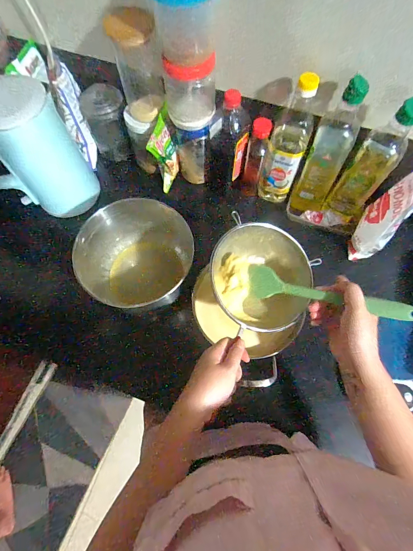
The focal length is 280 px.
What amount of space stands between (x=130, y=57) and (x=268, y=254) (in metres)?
0.438

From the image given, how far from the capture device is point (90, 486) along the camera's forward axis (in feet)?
3.909

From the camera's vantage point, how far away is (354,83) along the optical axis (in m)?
0.442

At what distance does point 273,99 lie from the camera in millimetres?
536

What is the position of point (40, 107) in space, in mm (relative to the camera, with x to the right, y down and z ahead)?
(-294, -298, 504)

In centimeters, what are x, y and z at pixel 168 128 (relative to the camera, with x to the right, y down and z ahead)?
(-8.4, -32.7, 63.3)

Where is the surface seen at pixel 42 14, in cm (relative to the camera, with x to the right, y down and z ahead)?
(-32.9, -52.3, 57.1)

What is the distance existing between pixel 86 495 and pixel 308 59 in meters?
1.598

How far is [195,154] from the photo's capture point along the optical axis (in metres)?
0.647

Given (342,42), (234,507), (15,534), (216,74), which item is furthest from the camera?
(15,534)

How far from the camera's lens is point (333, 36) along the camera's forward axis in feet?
1.475

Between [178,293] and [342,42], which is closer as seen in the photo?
[342,42]

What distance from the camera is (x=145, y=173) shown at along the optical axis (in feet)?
2.372

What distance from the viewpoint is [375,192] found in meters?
0.583

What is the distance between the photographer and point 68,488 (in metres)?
1.216

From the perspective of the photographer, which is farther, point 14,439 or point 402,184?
point 14,439

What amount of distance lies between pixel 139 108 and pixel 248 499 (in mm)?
682

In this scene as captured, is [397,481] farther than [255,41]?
No

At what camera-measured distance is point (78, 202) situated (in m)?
0.685

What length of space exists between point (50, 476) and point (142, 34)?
1.559 meters

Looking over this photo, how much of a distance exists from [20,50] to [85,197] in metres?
0.334

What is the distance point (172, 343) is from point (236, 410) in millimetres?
219

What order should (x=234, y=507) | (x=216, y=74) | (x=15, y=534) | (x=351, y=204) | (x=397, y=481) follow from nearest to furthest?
(x=234, y=507)
(x=397, y=481)
(x=216, y=74)
(x=351, y=204)
(x=15, y=534)
